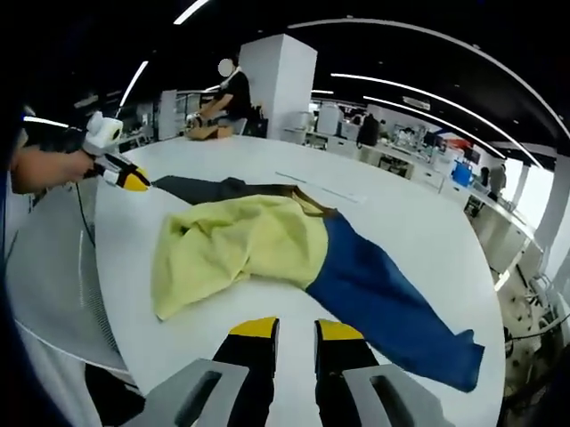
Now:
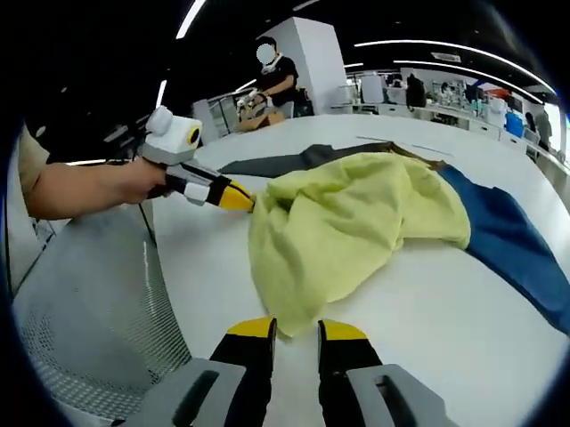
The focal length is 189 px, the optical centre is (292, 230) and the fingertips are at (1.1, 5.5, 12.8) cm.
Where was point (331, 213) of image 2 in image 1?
[209, 244]
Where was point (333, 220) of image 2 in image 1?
[202, 250]
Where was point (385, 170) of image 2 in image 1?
[258, 216]
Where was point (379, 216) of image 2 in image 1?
[231, 254]
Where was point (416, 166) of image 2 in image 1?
[294, 215]
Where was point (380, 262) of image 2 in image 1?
[220, 287]
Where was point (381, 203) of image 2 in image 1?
[235, 243]
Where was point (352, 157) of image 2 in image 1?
[251, 197]
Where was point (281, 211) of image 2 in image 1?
[178, 236]
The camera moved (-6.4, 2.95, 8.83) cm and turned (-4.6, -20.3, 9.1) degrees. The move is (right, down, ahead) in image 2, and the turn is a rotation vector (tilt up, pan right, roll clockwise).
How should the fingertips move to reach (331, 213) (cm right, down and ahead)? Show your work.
Same point in image 1: (209, 244)
Lens distortion: too large to triangulate
Estimated depth ≈ 18.0 cm
Right of the camera = (x - centre x) × depth / focal length = (331 - 292) × 18.0 / 189 = 3.7 cm
Down from the camera = (y - centre y) × depth / focal length = (213 - 230) × 18.0 / 189 = -1.6 cm
Offset = (right, down, depth) - fingertips = (3.7, -1.6, 18.0) - (1.1, 5.5, 12.8) = (2.6, -7.1, 5.2) cm
Between the fingers? no
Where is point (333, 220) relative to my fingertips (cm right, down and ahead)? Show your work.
Same point in image 1: (202, 250)
Lens distortion: too large to triangulate
Estimated depth ≈ 16.7 cm
Right of the camera = (x - centre x) × depth / focal length = (333 - 292) × 16.7 / 189 = 3.6 cm
Down from the camera = (y - centre y) × depth / focal length = (220 - 230) × 16.7 / 189 = -0.9 cm
Offset = (right, down, depth) - fingertips = (3.6, -0.9, 16.7) - (1.1, 5.5, 12.8) = (2.5, -6.4, 3.9) cm
Between the fingers? no
